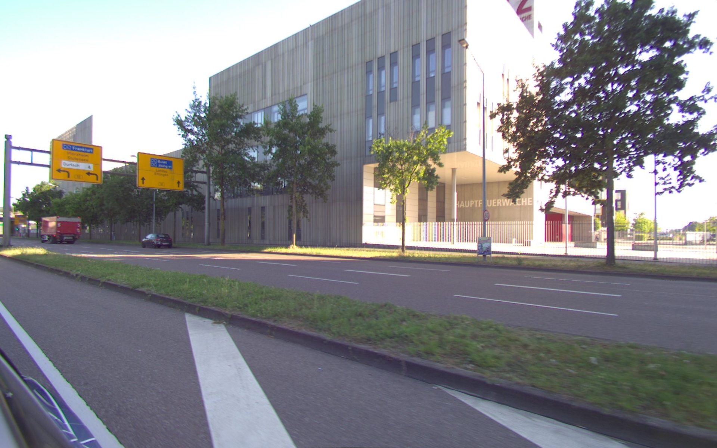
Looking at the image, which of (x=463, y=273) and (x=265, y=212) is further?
(x=265, y=212)

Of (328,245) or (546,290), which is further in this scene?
(328,245)

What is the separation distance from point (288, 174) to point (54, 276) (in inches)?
701

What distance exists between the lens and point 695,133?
14.4m

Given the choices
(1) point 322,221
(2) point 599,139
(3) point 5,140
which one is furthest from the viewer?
(1) point 322,221

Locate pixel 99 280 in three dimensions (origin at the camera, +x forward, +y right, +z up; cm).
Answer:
(1007, -685, -151)

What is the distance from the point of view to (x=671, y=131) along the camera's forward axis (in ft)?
46.8

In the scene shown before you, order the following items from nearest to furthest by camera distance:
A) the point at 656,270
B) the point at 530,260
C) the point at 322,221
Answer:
the point at 656,270
the point at 530,260
the point at 322,221

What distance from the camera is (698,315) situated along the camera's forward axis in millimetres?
6795

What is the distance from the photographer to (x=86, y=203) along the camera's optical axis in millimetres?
60366

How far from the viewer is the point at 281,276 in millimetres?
12817

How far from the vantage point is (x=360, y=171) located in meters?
32.9

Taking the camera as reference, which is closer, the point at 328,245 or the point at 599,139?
the point at 599,139

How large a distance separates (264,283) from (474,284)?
624cm

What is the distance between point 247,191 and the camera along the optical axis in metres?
38.7

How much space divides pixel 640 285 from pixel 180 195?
3960 centimetres

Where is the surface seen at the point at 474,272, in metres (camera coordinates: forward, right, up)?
(15.35, 5.00, -2.01)

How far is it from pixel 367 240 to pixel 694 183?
866 inches

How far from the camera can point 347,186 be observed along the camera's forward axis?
33.9m

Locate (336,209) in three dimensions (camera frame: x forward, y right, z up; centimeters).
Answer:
(3485, -151, 123)

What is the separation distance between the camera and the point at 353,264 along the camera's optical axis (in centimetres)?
1920

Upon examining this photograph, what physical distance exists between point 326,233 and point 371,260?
14302mm

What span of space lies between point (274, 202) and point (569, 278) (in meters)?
32.2
